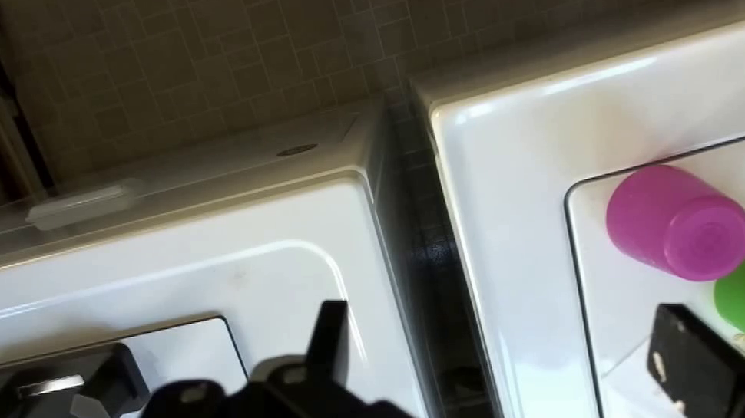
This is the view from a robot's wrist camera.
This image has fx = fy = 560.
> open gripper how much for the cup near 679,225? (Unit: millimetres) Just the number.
64
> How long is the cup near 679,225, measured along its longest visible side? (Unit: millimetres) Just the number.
100
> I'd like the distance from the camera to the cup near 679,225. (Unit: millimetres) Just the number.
351
